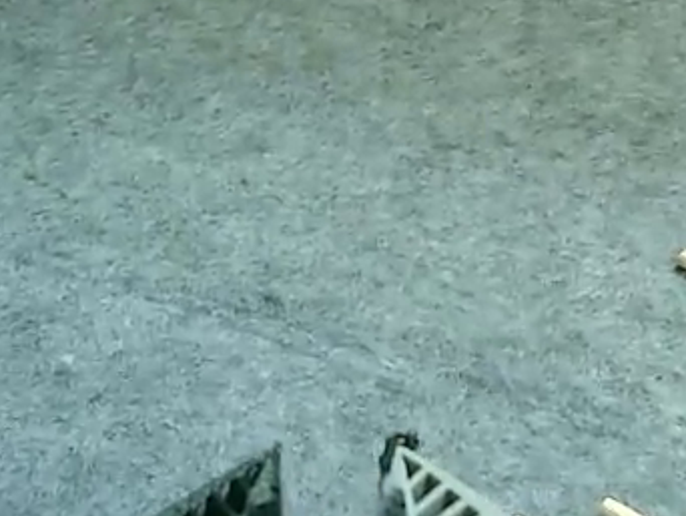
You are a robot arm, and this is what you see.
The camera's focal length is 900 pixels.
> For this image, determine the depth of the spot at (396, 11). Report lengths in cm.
around 33.9 cm
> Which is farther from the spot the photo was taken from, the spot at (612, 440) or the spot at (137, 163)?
the spot at (137, 163)
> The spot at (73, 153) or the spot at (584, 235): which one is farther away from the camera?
the spot at (73, 153)
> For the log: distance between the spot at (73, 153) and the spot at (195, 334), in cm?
around 9.1 cm
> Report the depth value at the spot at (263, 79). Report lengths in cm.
around 32.1 cm
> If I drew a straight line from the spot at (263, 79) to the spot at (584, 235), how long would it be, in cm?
around 12.6 cm
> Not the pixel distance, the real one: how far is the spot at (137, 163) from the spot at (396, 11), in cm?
around 11.2 cm
